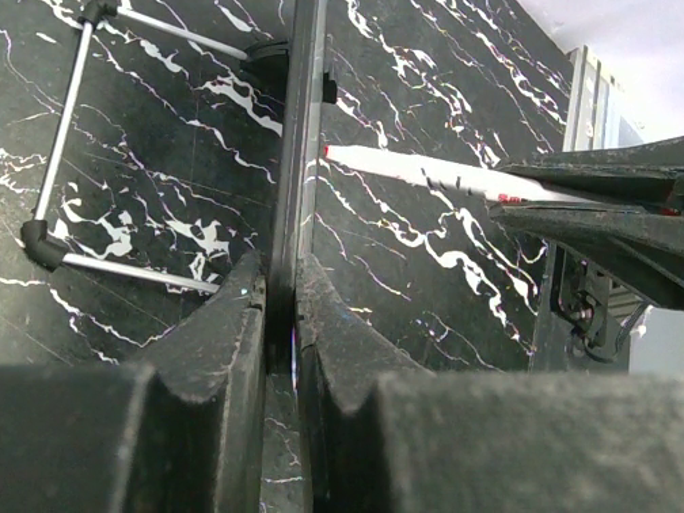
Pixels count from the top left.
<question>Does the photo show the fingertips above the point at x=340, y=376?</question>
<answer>Yes.</answer>
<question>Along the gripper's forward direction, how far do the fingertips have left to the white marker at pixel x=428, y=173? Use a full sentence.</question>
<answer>Looking down the gripper's axis, the fingertips are behind the white marker at pixel x=428, y=173 by 5.1 centimeters.</answer>
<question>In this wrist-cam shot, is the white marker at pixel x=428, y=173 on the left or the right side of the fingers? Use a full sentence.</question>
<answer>To line up with the white marker at pixel x=428, y=173, the gripper must shift right.</answer>
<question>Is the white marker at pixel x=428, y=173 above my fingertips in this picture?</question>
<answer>Yes.</answer>
